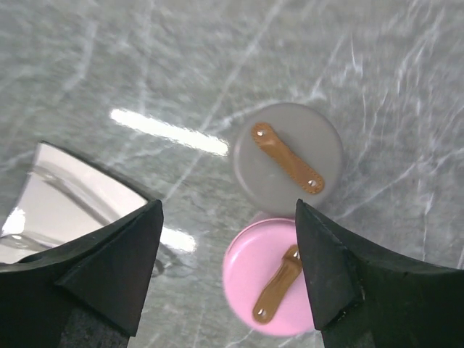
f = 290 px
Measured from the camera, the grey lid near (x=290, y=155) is 249 millimetres away.
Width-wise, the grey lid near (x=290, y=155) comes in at 100 millimetres.
